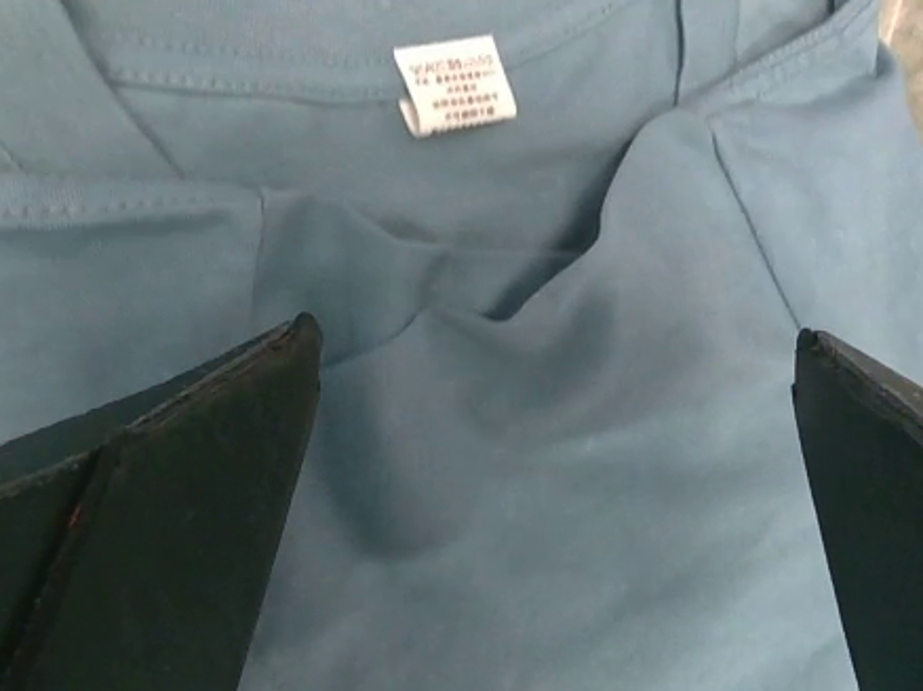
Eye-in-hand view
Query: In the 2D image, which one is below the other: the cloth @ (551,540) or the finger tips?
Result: The cloth @ (551,540).
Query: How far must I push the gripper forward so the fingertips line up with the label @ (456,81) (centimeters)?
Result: 7.4 centimeters.
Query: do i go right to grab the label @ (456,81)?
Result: no
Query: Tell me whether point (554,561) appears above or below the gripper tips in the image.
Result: Below.
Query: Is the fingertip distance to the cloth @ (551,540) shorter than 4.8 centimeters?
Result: no
